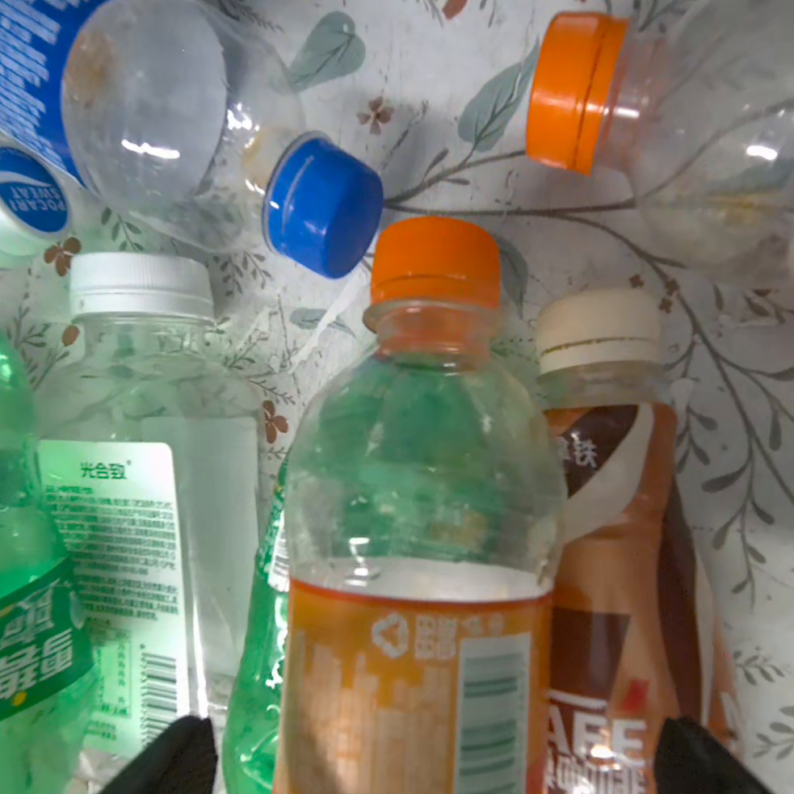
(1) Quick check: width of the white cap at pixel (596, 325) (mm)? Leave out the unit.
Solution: 17
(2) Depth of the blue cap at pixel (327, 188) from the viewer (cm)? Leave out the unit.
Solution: 13.7
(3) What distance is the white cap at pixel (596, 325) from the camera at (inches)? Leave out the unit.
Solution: 5.3
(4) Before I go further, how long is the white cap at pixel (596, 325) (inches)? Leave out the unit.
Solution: 1.2
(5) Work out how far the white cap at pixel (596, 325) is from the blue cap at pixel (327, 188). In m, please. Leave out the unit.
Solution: 0.074
